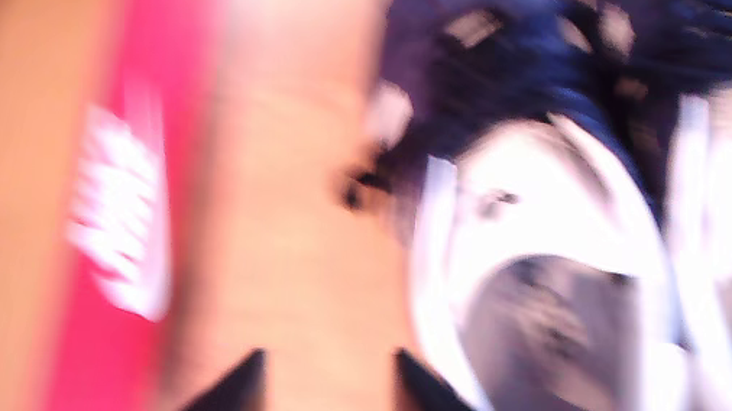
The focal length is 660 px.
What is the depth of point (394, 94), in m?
0.287
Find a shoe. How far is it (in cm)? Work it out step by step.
Pixel: (546, 317)
Endpoints: (411, 255), (640, 187)
Span in the image = sqrt((640 - 411)^2 + (255 - 187)^2) = 239 px
Actual span: about 7.9 cm
Depth = focal length * actual span / span in the image = 660 * 7.9 / 239 = 21.8 cm
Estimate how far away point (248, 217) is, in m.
0.351
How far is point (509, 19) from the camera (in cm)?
25.2
